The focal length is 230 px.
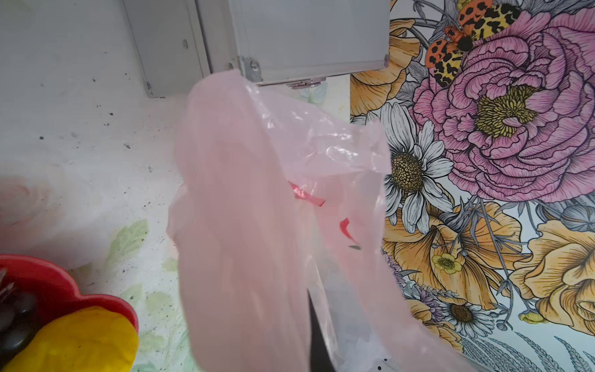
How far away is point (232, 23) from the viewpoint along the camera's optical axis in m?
0.124

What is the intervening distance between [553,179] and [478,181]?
0.113 meters

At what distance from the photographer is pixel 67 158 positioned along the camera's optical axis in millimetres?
198

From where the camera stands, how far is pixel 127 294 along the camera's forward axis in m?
0.257

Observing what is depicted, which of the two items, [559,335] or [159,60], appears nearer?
[159,60]

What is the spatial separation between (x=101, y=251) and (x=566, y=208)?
74.8cm

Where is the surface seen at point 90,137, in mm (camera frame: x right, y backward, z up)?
(-191, -206, 42)

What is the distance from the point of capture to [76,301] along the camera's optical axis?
0.186m

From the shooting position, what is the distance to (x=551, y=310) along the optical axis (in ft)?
1.698

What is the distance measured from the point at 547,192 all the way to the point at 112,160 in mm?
716

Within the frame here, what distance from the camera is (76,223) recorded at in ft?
0.695

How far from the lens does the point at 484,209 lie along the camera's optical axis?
0.529 m

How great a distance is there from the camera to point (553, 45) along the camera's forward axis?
1.241 feet

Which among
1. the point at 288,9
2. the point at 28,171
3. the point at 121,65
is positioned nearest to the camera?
the point at 288,9

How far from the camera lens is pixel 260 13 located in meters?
0.135

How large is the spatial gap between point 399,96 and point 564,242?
432 millimetres

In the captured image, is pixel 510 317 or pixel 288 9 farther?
pixel 510 317

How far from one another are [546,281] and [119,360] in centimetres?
75.1

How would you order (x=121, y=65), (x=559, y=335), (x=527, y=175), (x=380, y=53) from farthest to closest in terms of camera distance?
(x=559, y=335) → (x=527, y=175) → (x=380, y=53) → (x=121, y=65)

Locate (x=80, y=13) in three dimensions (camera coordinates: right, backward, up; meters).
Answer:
(-0.185, -0.185, 0.138)

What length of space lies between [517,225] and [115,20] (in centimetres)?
74.9

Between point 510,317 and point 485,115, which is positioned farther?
point 510,317

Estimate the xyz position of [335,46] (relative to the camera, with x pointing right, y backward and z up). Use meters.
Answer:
(0.034, -0.201, 0.119)
